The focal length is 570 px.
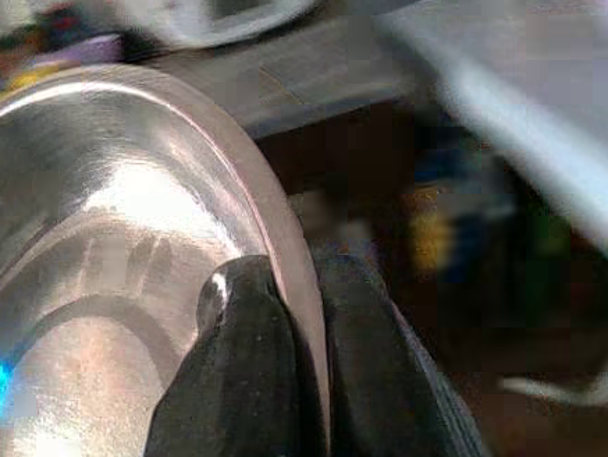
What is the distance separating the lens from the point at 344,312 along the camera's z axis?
0.074 metres

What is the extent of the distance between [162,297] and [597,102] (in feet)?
1.068

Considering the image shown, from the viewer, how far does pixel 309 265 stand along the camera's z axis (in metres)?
0.082

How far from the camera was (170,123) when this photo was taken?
0.116 meters

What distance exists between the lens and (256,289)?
79 mm

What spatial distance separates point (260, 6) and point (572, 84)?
0.585 m

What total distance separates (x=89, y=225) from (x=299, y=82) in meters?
0.489

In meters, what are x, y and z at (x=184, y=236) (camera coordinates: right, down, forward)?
(-0.029, 0.002, 0.136)

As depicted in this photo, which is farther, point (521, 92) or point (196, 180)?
point (521, 92)

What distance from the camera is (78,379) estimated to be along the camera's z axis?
0.462 feet

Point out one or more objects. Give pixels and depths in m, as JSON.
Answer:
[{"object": "steel plate", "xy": [78, 386], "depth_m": 0.140}]

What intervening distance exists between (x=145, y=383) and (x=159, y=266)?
0.029 meters

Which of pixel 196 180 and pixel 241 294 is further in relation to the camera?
pixel 196 180

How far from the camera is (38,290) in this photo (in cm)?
16.2

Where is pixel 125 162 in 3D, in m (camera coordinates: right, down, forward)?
(-0.046, -0.017, 0.143)

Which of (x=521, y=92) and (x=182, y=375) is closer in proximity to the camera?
(x=182, y=375)

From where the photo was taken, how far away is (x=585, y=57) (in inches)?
17.69

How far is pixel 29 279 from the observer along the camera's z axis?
0.539ft
